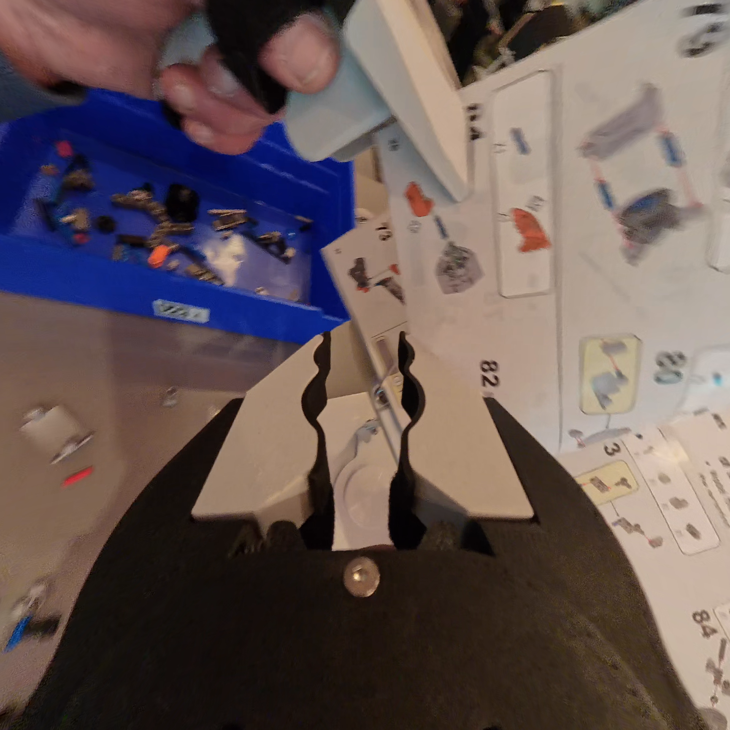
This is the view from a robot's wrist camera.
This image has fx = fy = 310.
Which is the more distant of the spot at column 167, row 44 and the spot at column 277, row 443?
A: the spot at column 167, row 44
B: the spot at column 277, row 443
A
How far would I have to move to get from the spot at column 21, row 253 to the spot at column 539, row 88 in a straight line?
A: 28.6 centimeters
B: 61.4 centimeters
A
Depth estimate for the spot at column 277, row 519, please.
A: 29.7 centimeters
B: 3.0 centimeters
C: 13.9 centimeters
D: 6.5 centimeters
D
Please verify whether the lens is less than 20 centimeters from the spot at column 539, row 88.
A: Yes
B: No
A
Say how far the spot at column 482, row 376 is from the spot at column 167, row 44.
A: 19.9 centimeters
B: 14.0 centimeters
A
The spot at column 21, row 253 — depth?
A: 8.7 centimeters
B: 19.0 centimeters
B
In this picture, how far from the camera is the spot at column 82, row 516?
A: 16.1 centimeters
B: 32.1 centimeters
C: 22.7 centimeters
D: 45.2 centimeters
C
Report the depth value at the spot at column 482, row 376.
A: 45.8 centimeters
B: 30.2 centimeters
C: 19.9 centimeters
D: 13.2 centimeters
D
